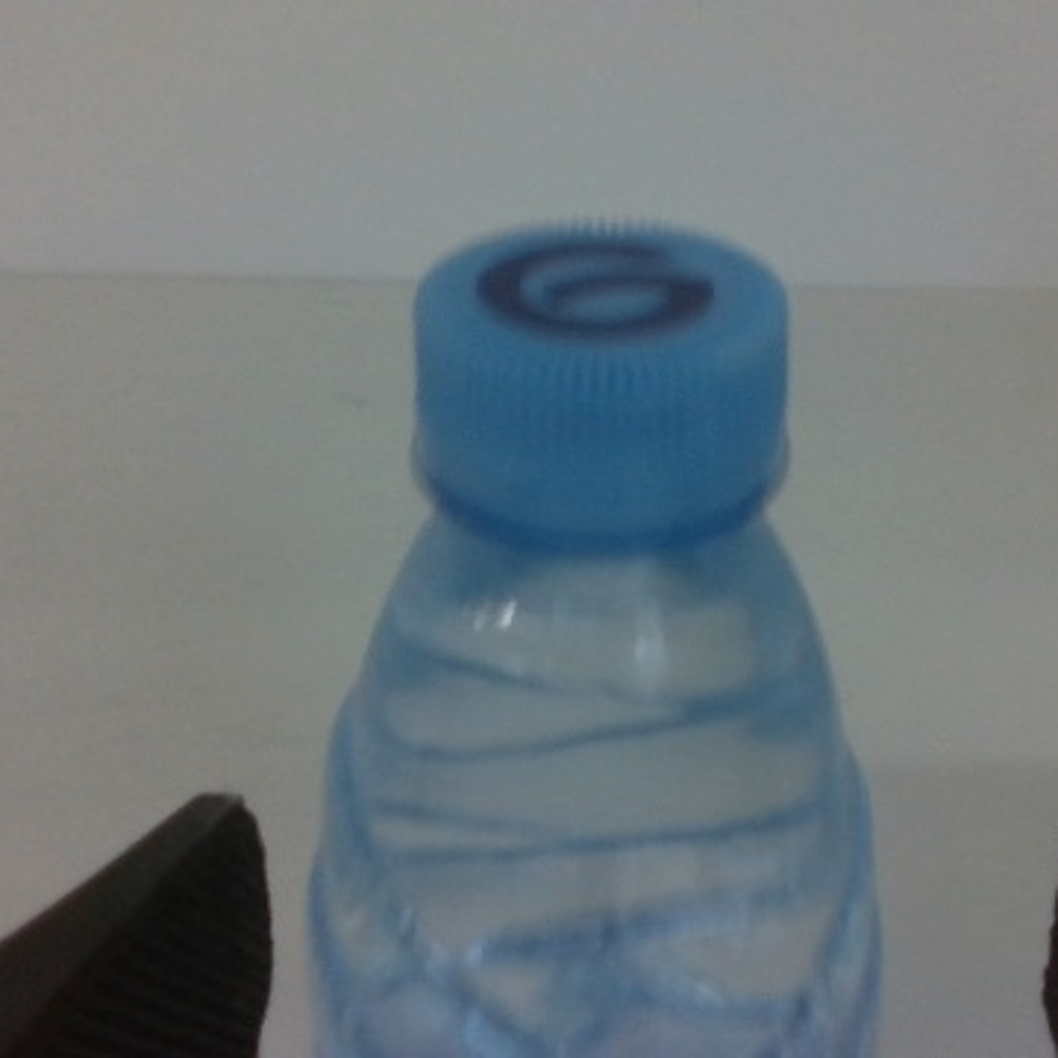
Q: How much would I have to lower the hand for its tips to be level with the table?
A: 4.4in.
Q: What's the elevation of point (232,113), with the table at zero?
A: 2.6in.
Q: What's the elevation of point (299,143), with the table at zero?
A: 2.2in.
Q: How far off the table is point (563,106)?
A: 2.8in.
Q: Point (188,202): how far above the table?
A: 1.3in.
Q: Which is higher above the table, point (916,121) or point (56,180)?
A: Point (916,121).
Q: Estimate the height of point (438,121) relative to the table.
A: 2.6in.
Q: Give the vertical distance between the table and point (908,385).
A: 0.0in.
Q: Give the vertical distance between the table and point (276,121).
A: 2.5in.
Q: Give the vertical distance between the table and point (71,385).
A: 0.0in.
